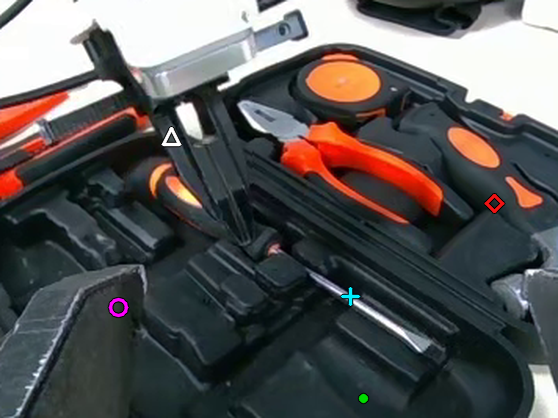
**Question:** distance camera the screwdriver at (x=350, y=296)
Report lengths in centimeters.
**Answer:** ~25.8 centimeters

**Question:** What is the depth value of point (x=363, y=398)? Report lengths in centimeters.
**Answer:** ~23.1 centimeters

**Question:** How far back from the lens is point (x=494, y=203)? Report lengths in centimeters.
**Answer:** ~28.8 centimeters

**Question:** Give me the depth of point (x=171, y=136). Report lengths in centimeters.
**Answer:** ~24.8 centimeters

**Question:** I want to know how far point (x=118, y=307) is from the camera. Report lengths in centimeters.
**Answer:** ~8.9 centimeters

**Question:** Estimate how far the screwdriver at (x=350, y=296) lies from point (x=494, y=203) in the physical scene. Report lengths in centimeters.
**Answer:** ~8.5 centimeters

